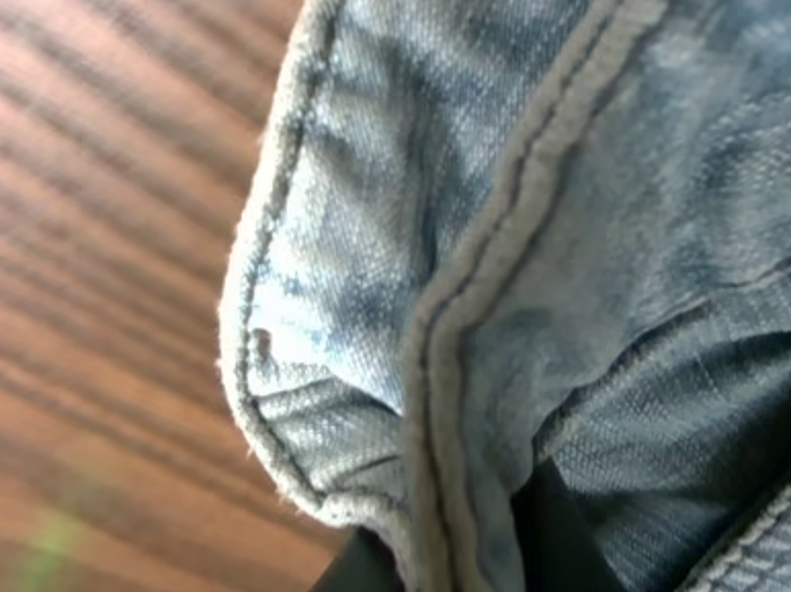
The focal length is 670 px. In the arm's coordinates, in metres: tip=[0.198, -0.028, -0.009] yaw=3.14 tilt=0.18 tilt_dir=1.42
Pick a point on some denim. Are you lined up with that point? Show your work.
Denim: at (654, 80)
Going straight down, the gripper lands at: (473, 431)
Gap right in the picture ≈ 0.018 m
Gap up in the picture ≈ 0.057 m
Picture right, in the arm's axes = (cos(yaw), sin(yaw)) = (cos(3.14), sin(3.14)) = (-1.000, 0.002)
Picture up, in the arm's axes = (-sin(yaw), cos(yaw)) = (-0.002, -1.000)
Move = gap right · picture right + gap up · picture up = 0.018 · (-1.000, 0.002) + 0.057 · (-0.002, -1.000) = (-0.018, -0.057) m
Goal = tip + move = (0.198, -0.028) + (-0.018, -0.057) = (0.180, -0.085) m
Length of the move = √((-0.018)² + (-0.057)²) = 0.060 m
Lined up (within 0.02 m)? 0.060 ≥ 0.02, so no
